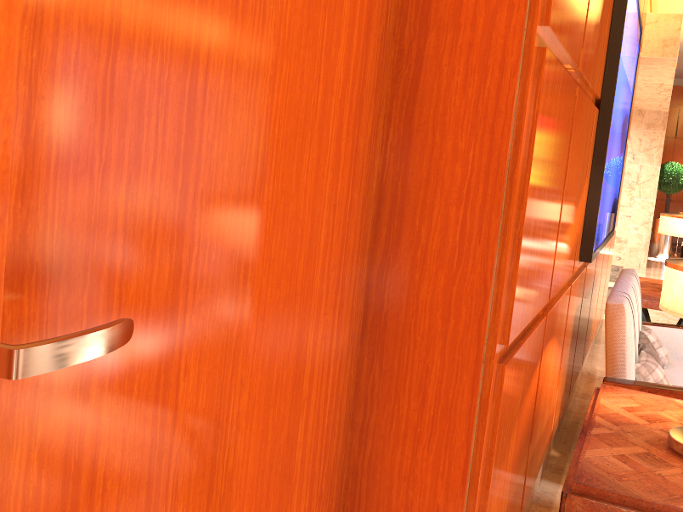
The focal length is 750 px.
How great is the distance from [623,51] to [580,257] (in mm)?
1051

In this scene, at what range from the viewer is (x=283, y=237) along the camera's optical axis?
58.4 inches

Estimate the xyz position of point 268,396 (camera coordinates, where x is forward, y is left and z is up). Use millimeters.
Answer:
(1535, 146, -284)

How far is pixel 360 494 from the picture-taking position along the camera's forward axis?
2030 mm

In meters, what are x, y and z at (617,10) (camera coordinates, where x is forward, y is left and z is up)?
(3.36, -1.25, 1.12)

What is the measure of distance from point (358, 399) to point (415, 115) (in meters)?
0.76

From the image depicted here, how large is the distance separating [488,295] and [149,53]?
1098 mm

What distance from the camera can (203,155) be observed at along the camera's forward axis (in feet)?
3.88

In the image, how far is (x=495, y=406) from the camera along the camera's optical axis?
1.94m

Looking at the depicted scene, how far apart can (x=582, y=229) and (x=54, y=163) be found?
298cm

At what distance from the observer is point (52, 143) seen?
2.91ft

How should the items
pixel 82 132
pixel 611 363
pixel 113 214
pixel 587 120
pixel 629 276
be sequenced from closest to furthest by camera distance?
pixel 82 132
pixel 113 214
pixel 587 120
pixel 611 363
pixel 629 276

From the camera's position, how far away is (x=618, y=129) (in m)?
4.14

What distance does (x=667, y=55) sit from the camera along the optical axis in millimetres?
7191

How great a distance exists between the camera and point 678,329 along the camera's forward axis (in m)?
5.04

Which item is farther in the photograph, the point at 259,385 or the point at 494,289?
the point at 494,289

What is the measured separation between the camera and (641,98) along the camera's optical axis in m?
11.1

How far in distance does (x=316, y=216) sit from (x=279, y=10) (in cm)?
46

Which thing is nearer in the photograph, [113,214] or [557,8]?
[113,214]

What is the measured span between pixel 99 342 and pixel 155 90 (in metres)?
0.38

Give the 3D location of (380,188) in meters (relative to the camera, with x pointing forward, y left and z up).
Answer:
(1.93, -0.10, 0.17)

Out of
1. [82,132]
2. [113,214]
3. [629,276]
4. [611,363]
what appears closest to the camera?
[82,132]

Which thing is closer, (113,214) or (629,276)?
(113,214)
